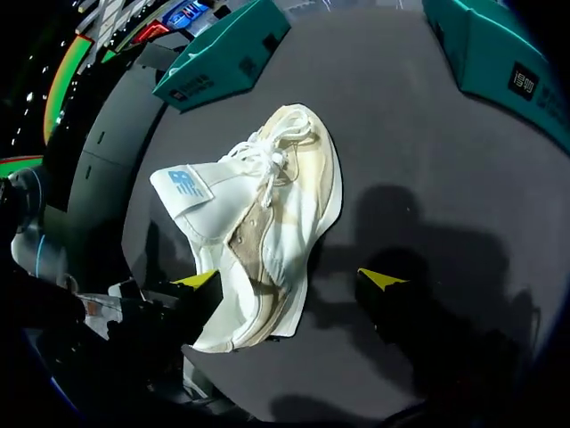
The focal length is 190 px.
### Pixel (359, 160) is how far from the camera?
20.7 cm.

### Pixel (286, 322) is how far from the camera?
18.3 cm.

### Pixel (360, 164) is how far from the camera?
20.5 cm.

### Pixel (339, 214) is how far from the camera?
20.5 cm.

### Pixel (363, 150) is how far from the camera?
20.7 cm.

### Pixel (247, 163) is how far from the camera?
14.5 cm.

